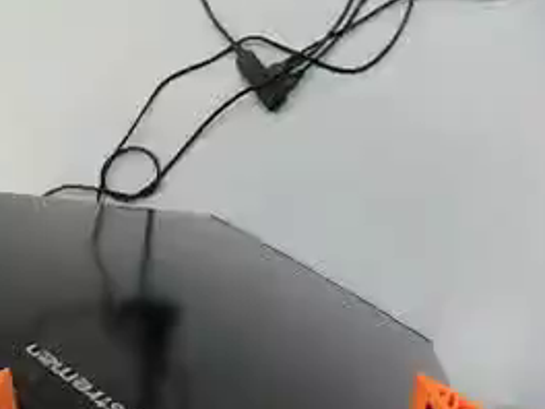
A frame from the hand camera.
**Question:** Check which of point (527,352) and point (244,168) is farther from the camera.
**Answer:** point (244,168)

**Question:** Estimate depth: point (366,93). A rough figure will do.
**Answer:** approx. 37 in

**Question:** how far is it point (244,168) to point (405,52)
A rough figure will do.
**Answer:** approx. 13 in

